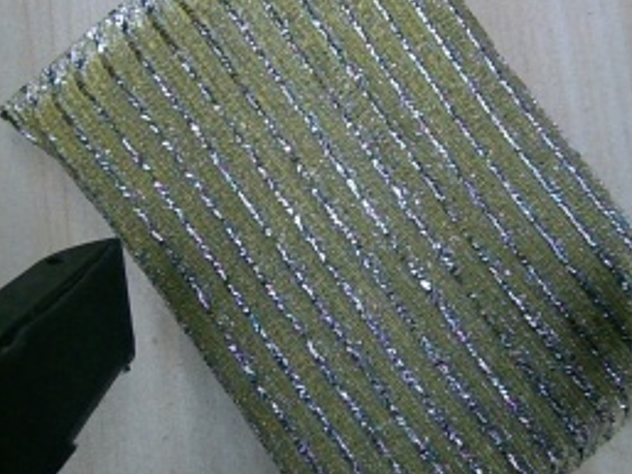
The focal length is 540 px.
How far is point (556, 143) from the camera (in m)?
0.10
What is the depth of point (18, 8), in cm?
12.6
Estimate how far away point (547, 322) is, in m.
0.10
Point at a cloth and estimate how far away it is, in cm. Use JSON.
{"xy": [394, 256], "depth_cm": 10.0}
